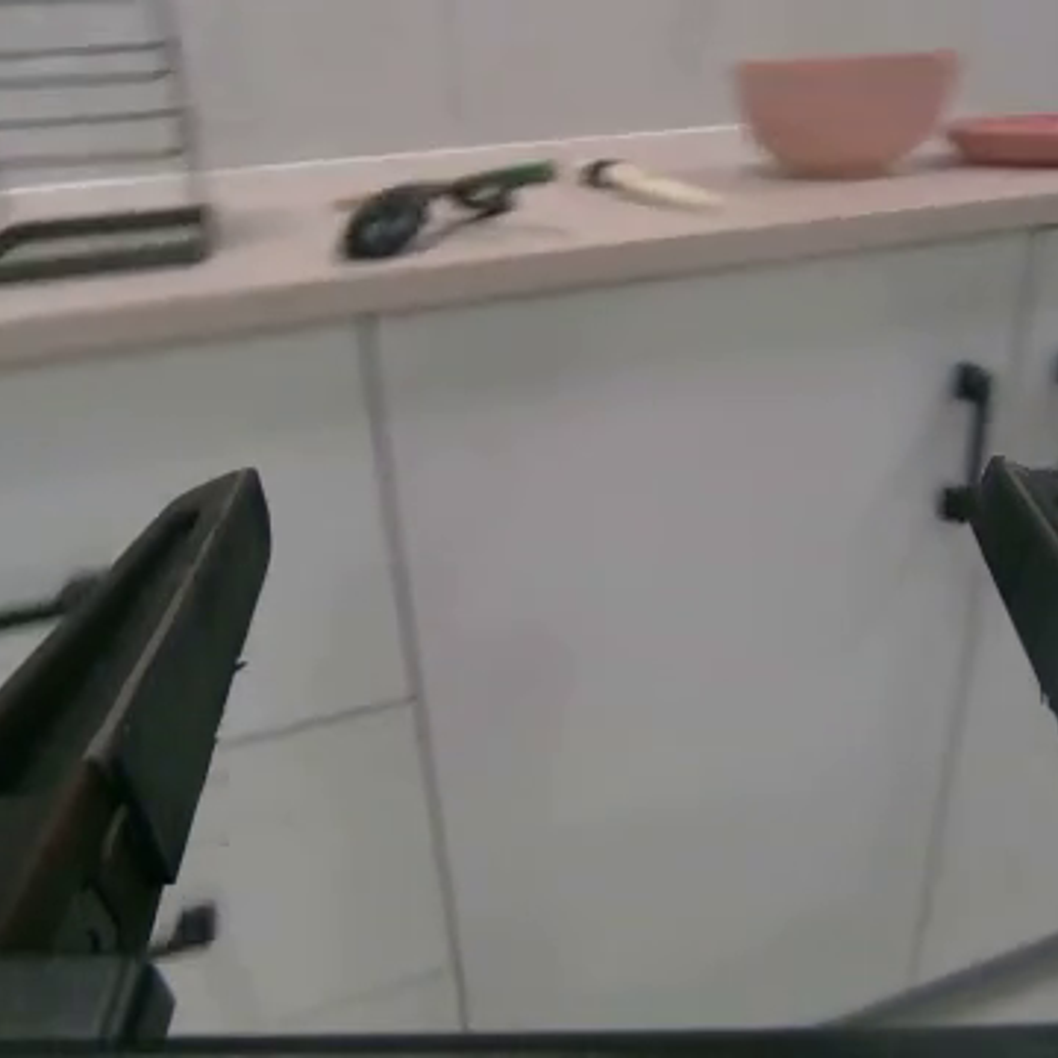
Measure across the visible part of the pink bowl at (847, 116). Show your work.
True span ~ 12.3 cm
Edge pixels: (746, 122), (940, 112)
Span in pixels = sqrt((940 - 746)**2 + (122 - 112)**2) = 194 px
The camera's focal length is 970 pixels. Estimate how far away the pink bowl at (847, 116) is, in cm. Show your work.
Depth = focal length * true span / span in pixels = 970 * 12.3 / 194 = 61.5 cm
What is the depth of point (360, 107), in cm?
95.9
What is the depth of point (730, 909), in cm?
72.1
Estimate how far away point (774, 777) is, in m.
0.680
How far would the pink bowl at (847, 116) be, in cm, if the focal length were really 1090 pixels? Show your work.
Depth = focal length * true span / span in pixels = 1090 * 12.3 / 194 = 69.1 cm
